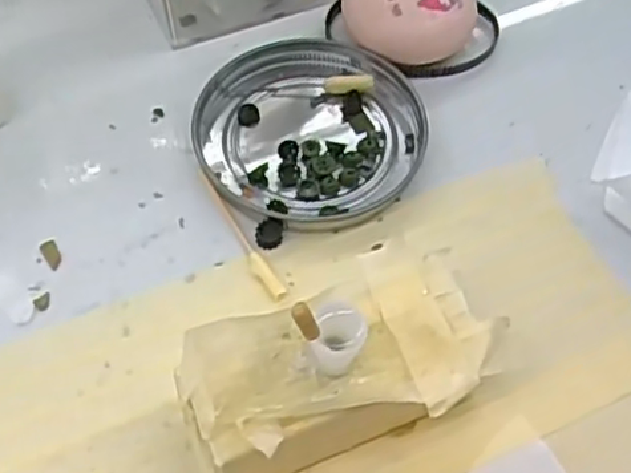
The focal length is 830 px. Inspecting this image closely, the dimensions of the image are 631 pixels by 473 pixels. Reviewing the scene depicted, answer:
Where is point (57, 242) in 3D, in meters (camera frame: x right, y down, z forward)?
(-0.085, 0.002, 0.272)

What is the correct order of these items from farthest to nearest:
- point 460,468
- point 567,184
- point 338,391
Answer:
point 567,184
point 460,468
point 338,391

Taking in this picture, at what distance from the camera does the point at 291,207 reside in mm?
278

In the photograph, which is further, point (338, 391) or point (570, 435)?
point (570, 435)

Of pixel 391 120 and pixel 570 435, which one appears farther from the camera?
pixel 391 120

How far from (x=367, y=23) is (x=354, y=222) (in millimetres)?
80

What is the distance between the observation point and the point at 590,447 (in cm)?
24.0

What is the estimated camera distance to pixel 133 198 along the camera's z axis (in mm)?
282

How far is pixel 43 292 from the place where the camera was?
0.860ft

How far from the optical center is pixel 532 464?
0.773ft

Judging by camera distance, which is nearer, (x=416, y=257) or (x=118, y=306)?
(x=416, y=257)

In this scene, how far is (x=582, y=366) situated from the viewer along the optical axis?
0.830 feet

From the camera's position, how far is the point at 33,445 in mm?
236

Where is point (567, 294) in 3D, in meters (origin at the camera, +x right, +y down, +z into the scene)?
(0.080, 0.018, 0.265)

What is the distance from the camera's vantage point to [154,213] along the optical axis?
27.9 cm

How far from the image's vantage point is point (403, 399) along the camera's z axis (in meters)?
0.211

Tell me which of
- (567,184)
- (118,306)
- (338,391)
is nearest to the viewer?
(338,391)

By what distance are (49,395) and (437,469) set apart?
114 millimetres

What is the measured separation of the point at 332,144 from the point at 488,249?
6.5 cm

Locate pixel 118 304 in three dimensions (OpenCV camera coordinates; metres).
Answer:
(-0.062, 0.021, 0.260)

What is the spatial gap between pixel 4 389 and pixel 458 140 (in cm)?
17.3

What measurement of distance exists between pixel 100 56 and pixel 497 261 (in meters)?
0.167
